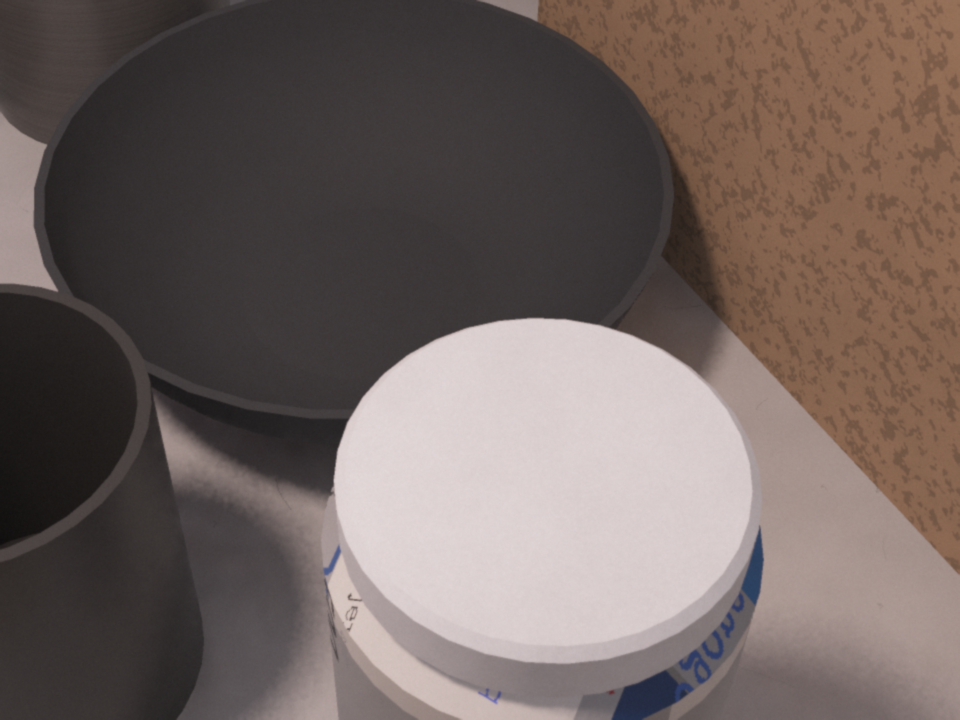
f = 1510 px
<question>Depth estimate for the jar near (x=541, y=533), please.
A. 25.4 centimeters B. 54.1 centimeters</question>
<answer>A</answer>
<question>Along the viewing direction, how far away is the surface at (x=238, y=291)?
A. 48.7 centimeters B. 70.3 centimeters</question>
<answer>A</answer>
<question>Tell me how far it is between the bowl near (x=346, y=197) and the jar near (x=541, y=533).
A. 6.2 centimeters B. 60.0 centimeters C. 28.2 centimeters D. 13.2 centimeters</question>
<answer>C</answer>
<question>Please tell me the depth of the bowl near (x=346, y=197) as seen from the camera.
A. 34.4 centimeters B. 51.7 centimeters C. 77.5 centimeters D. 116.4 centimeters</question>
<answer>B</answer>
